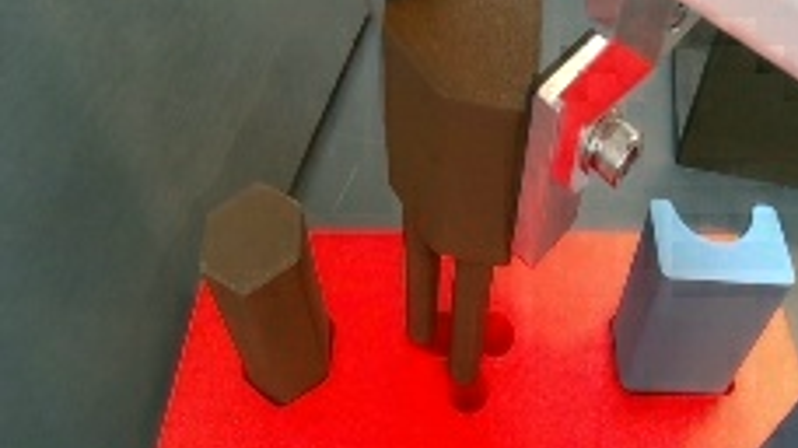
Determine the physical width of the dark-brown hexagonal peg at (260, 271). Use metres. 0.029 metres
Tell me the distance from the camera to the dark-brown hexagonal peg at (260, 271). Use metres. 0.159 metres
